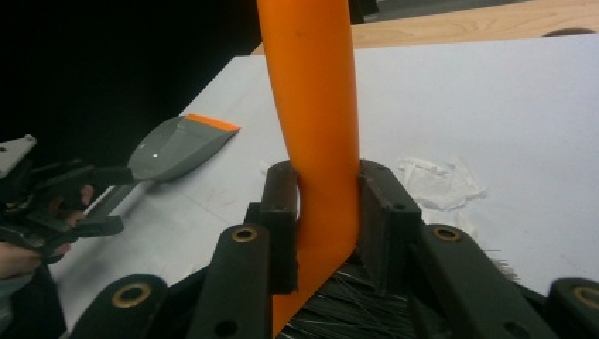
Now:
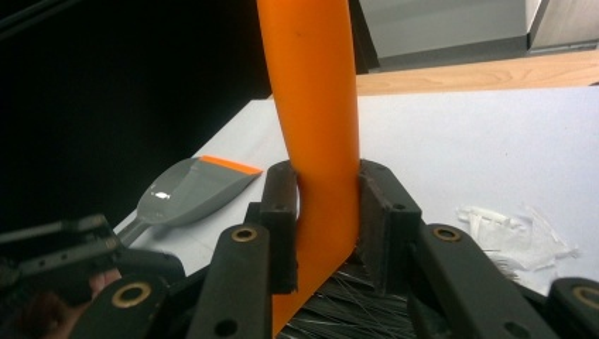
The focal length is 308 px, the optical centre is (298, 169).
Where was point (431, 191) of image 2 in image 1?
[383, 143]
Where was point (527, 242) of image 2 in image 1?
[451, 185]
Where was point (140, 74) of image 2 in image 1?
[120, 33]
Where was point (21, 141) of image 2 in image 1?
[12, 106]
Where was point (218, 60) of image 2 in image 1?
[199, 14]
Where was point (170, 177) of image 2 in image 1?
[159, 136]
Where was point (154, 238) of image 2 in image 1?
[145, 191]
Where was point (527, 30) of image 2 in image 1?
out of view
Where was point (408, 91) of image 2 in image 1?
[381, 43]
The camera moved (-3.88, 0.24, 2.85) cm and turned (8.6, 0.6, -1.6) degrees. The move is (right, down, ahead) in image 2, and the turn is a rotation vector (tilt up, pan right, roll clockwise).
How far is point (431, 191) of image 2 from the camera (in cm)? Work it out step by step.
Same point in image 1: (383, 143)
Lens distortion: small
With the camera's turn undone = (383, 143) rotated by (-8.6, -0.6, 1.6) degrees = (380, 192)
Disparity in x = 380 - 431 = -51 px
Pixels from centre = 380 - 298 = 82 px
Depth = (focal length × move right - pixels from centre × move ahead) / disparity = (308 × (-3.88) - 82 × 2.85) / (-51) = (-1195.04 - 233.7) / (-51) = -1428.74 / (-51) = 28.0 cm
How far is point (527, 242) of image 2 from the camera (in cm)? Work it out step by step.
Same point in image 1: (451, 185)
Lens distortion: small
With the camera's turn undone = (451, 185) rotated by (-8.6, -0.6, 1.6) degrees = (449, 236)
Disparity in x = 449 - 527 = -78 px
Pixels from centre = 449 - 298 = 151 px
Depth = (focal length × move right - pixels from centre × move ahead) / disparity = (308 × (-3.88) - 151 × 2.85) / (-78) = (-1195.04 - 430.35) / (-78) = -1625.39 / (-78) = 20.8 cm
